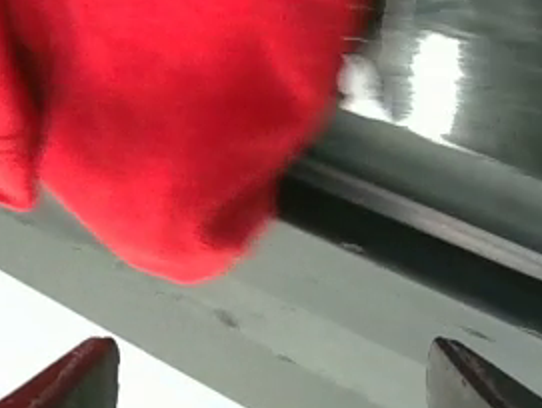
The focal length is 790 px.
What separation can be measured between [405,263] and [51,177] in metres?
0.09

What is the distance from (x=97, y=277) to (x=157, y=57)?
5.70 inches

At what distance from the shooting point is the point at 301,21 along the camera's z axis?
134mm

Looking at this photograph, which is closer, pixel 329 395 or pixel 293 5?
pixel 293 5

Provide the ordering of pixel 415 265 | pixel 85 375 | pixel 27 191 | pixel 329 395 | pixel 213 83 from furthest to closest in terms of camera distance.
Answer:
1. pixel 329 395
2. pixel 27 191
3. pixel 415 265
4. pixel 213 83
5. pixel 85 375

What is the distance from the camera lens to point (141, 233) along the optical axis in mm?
177

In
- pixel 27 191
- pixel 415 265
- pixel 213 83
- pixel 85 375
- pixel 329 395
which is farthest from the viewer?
pixel 329 395

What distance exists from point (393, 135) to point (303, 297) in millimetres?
71

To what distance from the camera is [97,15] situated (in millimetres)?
156

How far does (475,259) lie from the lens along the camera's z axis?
16.6 cm

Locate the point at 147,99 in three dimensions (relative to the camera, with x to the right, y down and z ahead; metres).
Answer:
(-0.025, -0.021, 0.160)

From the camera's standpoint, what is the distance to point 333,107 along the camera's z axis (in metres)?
0.15

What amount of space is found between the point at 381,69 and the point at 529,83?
0.088 ft

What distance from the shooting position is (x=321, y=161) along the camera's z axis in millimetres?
172

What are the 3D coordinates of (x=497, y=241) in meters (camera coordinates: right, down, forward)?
(0.046, 0.008, 0.157)

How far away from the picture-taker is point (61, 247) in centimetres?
28.1

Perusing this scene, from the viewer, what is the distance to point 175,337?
278 mm

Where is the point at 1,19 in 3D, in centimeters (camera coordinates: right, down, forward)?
(-5.7, -3.9, 16.7)

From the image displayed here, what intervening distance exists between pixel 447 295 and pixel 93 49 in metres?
0.09

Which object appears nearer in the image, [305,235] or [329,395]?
[305,235]

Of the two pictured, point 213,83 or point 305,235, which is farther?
point 305,235

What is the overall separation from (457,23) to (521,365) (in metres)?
0.09

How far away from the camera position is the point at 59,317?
1.121 feet
